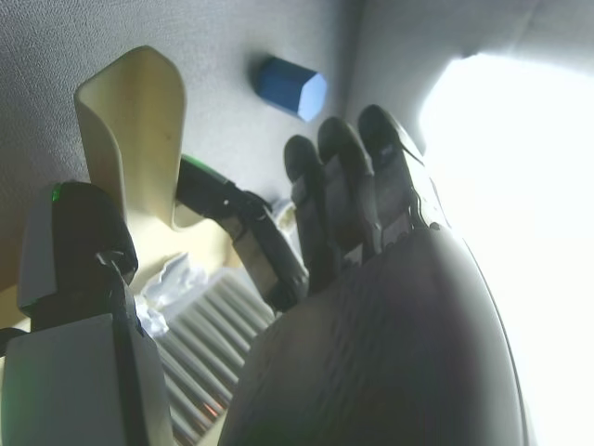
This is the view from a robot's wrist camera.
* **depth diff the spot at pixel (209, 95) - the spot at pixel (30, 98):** 6.8 cm.
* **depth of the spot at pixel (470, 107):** 24.6 cm.
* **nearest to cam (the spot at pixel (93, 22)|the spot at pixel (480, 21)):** The spot at pixel (93, 22).
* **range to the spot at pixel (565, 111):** 20.5 cm.
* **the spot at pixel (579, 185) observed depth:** 23.2 cm.
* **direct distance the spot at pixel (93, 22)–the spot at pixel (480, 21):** 22.9 cm.
